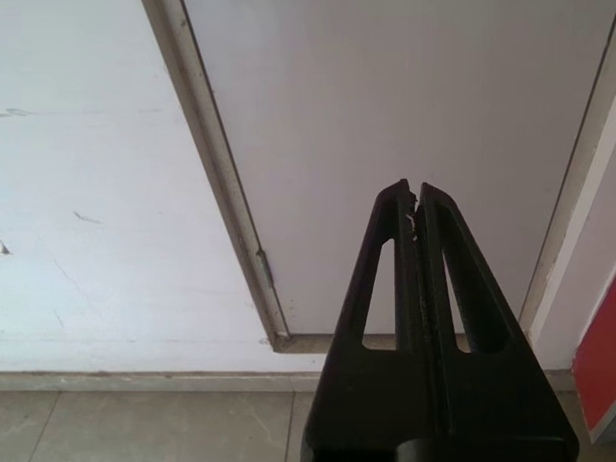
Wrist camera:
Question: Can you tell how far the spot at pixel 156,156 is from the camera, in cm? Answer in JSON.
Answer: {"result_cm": 73.3}

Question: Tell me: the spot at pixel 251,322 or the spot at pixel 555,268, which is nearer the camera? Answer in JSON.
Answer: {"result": "spot at pixel 555,268"}

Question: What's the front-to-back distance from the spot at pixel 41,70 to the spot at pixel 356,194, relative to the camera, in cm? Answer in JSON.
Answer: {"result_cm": 14.2}

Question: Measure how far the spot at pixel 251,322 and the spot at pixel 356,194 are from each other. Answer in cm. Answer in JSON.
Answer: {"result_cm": 40.2}

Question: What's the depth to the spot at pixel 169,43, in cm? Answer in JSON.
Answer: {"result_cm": 61.9}

